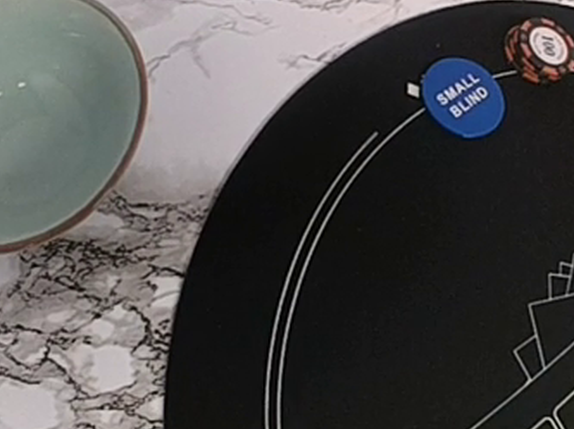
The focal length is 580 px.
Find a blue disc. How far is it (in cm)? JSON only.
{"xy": [462, 93], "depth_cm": 31.0}
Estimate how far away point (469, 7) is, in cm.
33.5
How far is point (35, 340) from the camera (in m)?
0.241
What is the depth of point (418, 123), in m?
0.302
